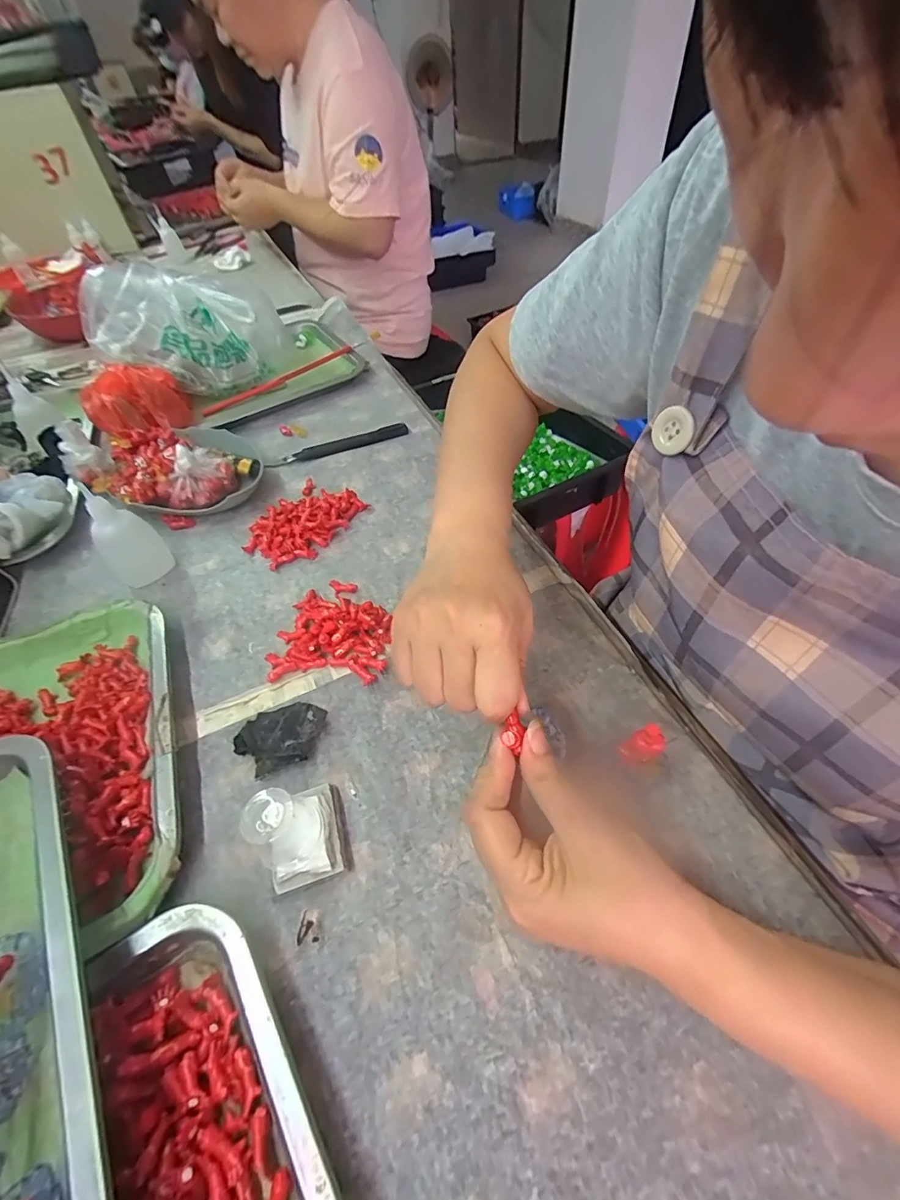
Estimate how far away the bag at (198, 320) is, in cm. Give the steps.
Endpoints: (79, 299), (291, 346)
Actual size ≈ 27.2 cm
Apparent size = √((291 - 79)² + (346 - 299)²) = 217 px
Focal length ≈ 470 px
Distance = focal length × actual size / apparent size = 470 × 27.2 / 217 = 58.9 cm
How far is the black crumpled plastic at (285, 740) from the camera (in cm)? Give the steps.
Endpoints: (234, 752), (327, 715)
Actual size ≈ 6.6 cm
Apparent size = √((327 - 234)² + (752 - 715)²) = 100 px
Distance = focal length × actual size / apparent size = 470 × 6.6 / 100 = 31.0 cm
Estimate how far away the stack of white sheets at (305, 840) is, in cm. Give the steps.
Endpoints: (298, 793), (314, 884)
Actual size ≈ 5.2 cm
Apparent size = √((314 - 298)² + (884 - 793)²) = 92 px
Distance = focal length × actual size / apparent size = 470 × 5.2 / 92 = 26.6 cm
